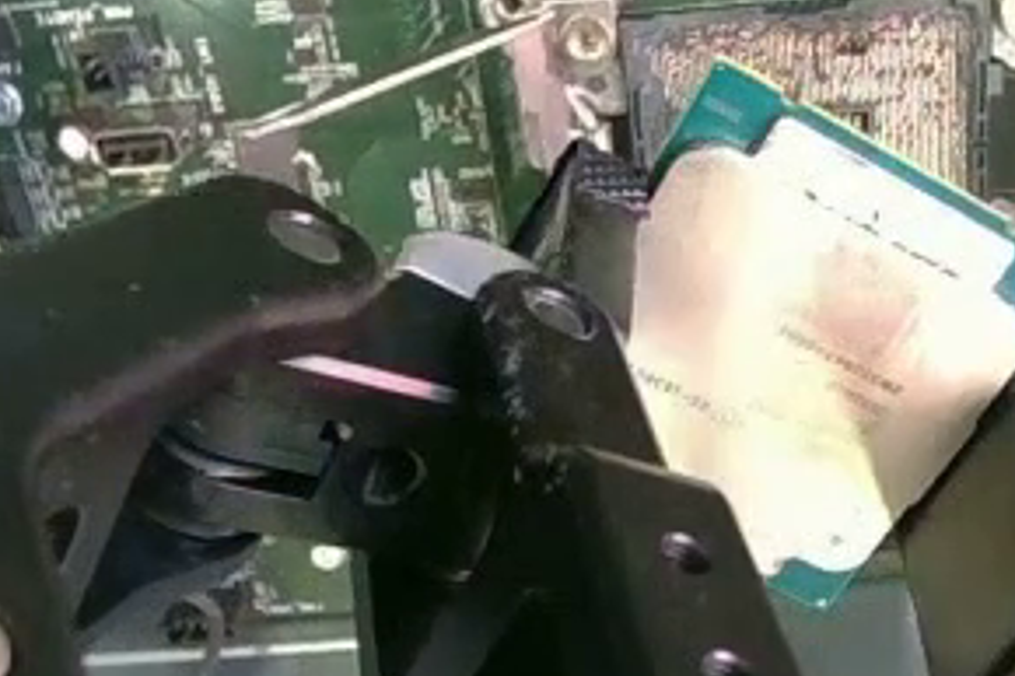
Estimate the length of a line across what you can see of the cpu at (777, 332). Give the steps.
Physical span ≈ 4.2 cm
Endpoints: (635, 251), (964, 439)
Span in pixels = √((964 - 635)² + (439 - 251)²) = 379 px
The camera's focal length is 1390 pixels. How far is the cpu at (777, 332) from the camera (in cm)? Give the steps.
Depth = focal length × physical span / span in pixels = 1390 × 4.2 / 379 = 15.4 cm
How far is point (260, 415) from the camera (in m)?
0.104
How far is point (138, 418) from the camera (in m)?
0.087
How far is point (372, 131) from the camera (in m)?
0.234
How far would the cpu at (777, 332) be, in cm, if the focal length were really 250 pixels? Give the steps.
Depth = focal length × physical span / span in pixels = 250 × 4.2 / 379 = 2.8 cm
